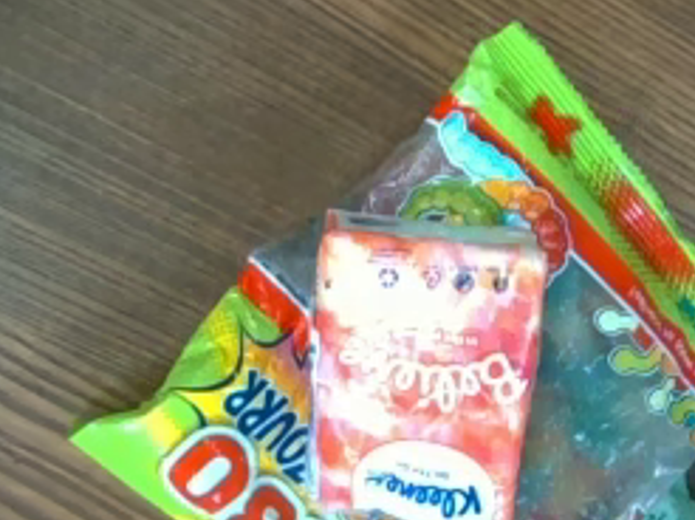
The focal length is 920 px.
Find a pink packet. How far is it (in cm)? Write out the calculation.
Location: (430, 289)
Edge pixels: (409, 519), (435, 224)
Apparent span = √((435 - 409)² + (519 - 224)²) = 296 px
Actual span ≈ 7.2 cm
Distance from the camera = focal length · actual span / apparent span = 920 · 7.2 / 296 = 22.4 cm
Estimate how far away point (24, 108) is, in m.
0.25
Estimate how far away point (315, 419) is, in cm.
22.1
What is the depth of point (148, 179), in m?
0.26
